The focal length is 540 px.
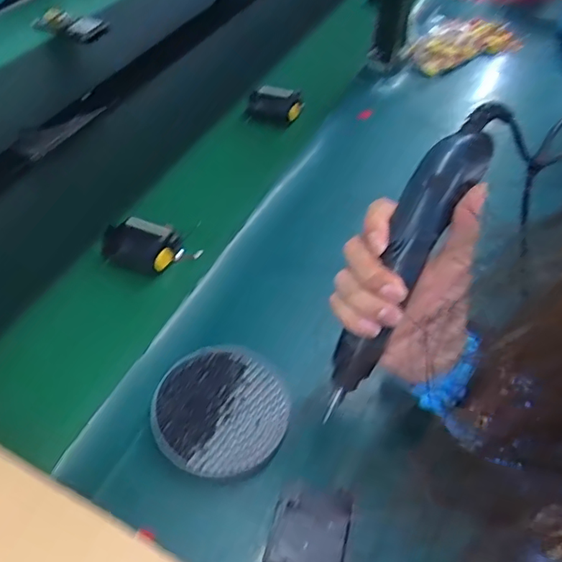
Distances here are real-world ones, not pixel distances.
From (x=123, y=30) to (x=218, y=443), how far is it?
1339 millimetres

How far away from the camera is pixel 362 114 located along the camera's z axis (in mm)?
767

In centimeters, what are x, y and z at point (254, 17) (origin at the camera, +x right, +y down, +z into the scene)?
(-5.1, -49.7, 101.1)

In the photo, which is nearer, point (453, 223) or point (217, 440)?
point (453, 223)

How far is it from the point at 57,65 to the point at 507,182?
0.906 m

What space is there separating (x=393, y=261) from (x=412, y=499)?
26.3 centimetres

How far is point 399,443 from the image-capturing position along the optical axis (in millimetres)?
517

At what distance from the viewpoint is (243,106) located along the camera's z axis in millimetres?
777

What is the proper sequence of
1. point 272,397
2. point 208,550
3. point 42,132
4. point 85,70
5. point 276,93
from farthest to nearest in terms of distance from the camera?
point 85,70 > point 276,93 > point 42,132 > point 272,397 > point 208,550

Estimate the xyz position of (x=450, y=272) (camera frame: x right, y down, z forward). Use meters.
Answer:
(0.120, -0.006, 0.381)

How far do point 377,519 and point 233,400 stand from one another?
0.177 m

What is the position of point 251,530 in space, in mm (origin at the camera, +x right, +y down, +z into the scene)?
(-23, 196, 421)

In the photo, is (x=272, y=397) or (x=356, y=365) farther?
(x=272, y=397)

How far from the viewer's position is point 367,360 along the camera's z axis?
1.249 feet

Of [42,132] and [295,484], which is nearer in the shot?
[295,484]

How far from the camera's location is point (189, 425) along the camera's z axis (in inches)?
17.71

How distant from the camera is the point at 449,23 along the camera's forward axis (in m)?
0.876

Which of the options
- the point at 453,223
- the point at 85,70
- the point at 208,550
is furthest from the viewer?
the point at 85,70

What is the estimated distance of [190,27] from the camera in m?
1.132

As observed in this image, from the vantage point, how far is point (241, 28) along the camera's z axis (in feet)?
3.470

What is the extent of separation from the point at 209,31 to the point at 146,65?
23.7cm

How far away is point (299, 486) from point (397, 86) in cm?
61.3

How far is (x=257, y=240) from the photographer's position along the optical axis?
0.685 m
